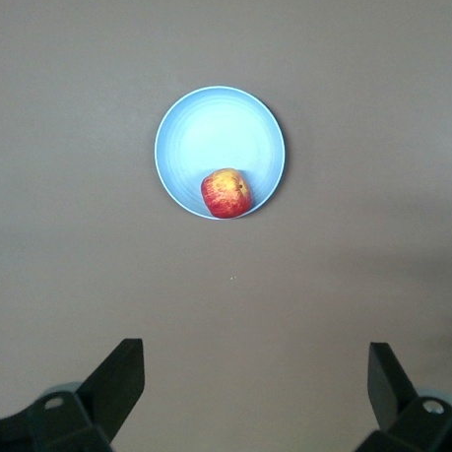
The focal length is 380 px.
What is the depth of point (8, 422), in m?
0.105
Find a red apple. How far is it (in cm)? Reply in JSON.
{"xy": [226, 193], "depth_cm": 53.7}
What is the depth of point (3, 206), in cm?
63.6
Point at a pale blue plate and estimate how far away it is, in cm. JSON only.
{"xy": [219, 128], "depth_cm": 58.9}
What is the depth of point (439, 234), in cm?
60.2
